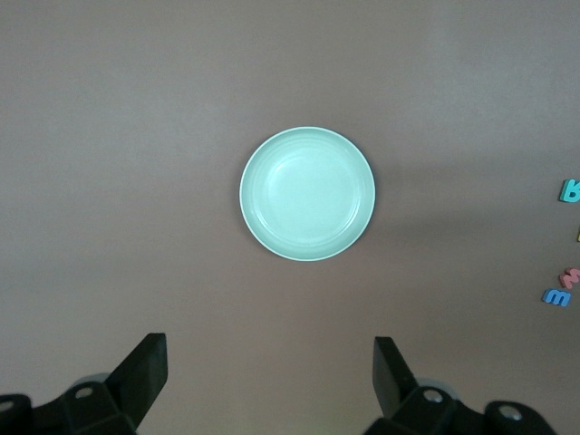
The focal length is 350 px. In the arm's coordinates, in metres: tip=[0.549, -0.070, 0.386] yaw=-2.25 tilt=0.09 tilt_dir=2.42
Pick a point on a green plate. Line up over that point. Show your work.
Green plate: pixel (306, 188)
Spot straight below the gripper: (287, 218)
Gap right in the picture ≈ 0.032 m
Gap up in the picture ≈ 0.046 m
Picture right, in the arm's axes = (cos(yaw), sin(yaw)) = (cos(-2.25), sin(-2.25)) = (-0.628, -0.778)
Picture up, in the arm's axes = (-sin(yaw), cos(yaw)) = (0.778, -0.628)
Move = gap right × picture right + gap up × picture up = 0.032 × (-0.628, -0.778) + 0.046 × (0.778, -0.628) = (0.016, -0.054) m
Target = tip + move = (0.549, -0.070) + (0.016, -0.054) = (0.565, -0.124) m
Distance to move = √(0.016² + (-0.054)²) = 0.056 m
Lined up to begin with (within 0.02 m)? 0.056 ≥ 0.02, so no
